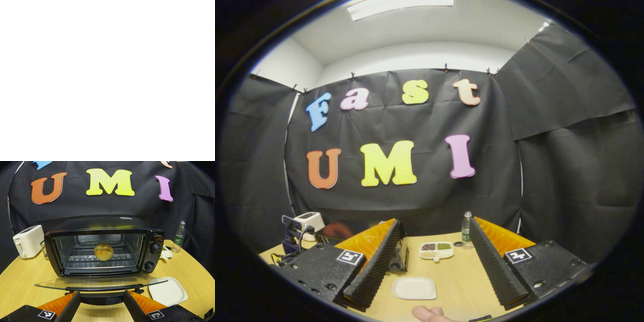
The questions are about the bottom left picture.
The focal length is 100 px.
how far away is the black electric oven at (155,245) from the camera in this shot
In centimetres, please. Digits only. 22.5
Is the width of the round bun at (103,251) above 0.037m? yes
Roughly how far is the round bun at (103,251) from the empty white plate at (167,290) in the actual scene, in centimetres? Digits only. 26.1
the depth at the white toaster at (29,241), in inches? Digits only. 14.5
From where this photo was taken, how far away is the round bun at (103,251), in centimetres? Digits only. 29.5
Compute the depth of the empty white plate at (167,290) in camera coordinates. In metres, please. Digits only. 0.237
